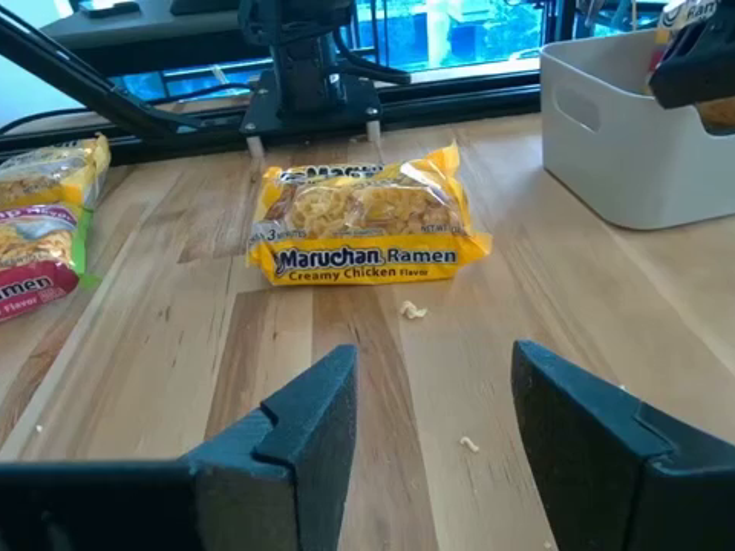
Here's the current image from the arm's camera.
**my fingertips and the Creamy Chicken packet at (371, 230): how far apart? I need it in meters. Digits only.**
0.161

